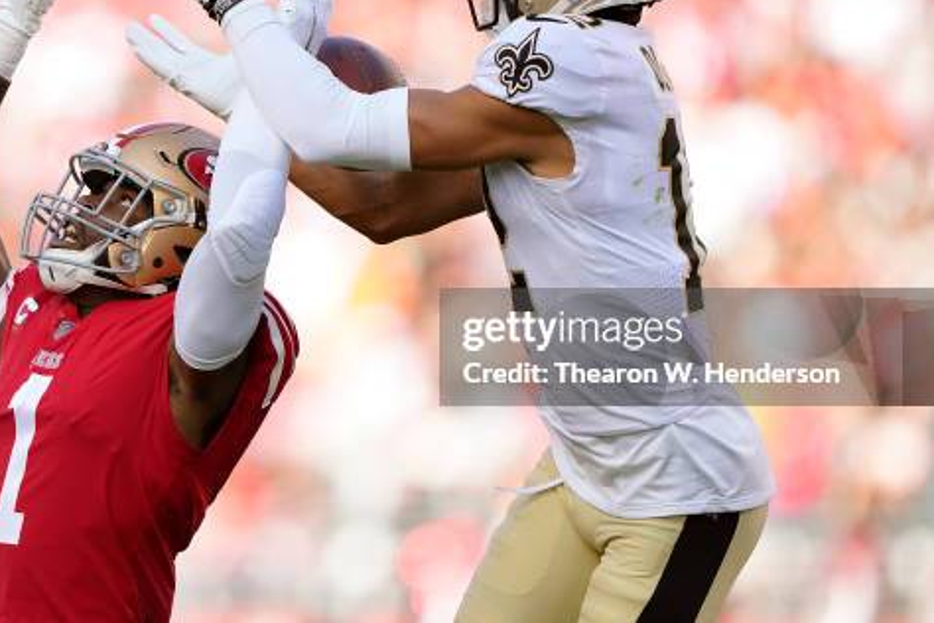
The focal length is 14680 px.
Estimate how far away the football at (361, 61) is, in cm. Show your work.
Endpoints: (328, 36), (399, 87)
Actual size ≈ 10.9 cm
Size in the image = √((399 - 328)² + (87 - 36)²) = 87 px
Depth = focal length · actual size / size in the image = 14680 · 10.9 / 87 = 1839.2 cm
